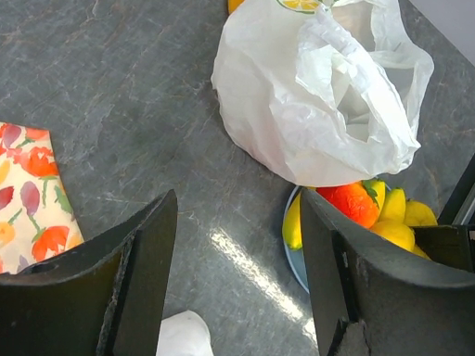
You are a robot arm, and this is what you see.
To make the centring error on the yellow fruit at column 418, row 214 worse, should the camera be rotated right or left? left
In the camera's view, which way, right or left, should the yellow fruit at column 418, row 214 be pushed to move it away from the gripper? right
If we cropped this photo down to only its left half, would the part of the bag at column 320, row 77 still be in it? no
